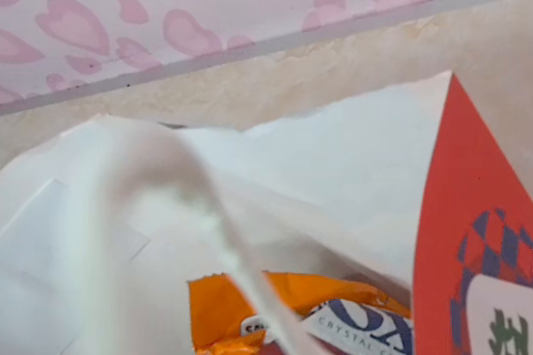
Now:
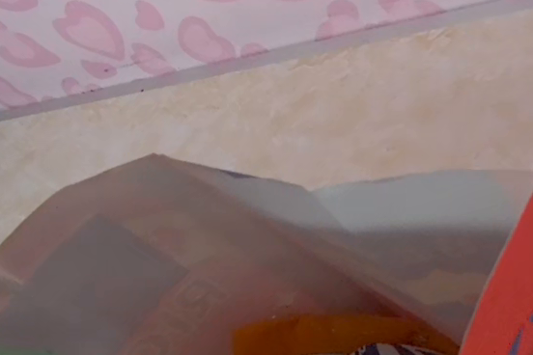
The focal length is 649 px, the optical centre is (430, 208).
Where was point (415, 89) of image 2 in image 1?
[403, 79]
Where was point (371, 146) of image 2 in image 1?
hidden
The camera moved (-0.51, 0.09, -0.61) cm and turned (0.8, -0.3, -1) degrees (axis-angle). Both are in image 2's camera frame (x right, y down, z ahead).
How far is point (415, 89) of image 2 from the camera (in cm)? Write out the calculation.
Match in image 1: (403, 79)
Lens distortion: small, but non-square pixels can throw off triangulation
Depth by eye ≈ 54.3 cm
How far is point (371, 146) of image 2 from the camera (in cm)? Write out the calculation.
Match in image 1: hidden, so can't triangulate
Depth by eye ≈ 52.9 cm
